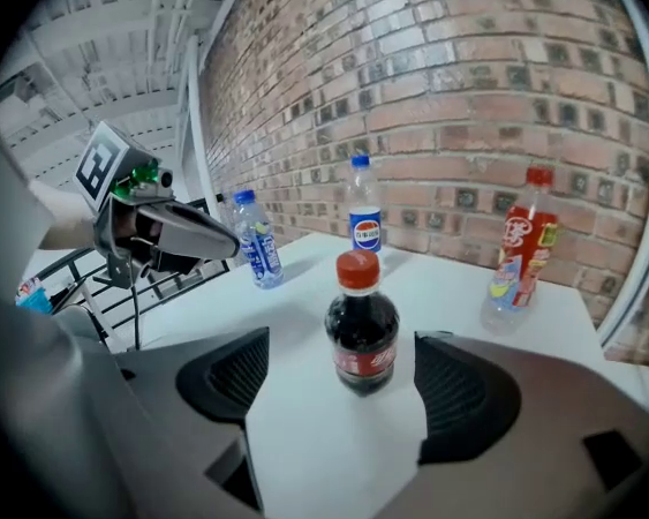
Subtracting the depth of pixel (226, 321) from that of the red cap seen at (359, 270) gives -8.1 inches.
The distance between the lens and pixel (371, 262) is 4.3 inches.
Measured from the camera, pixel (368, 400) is 6.4 inches away.
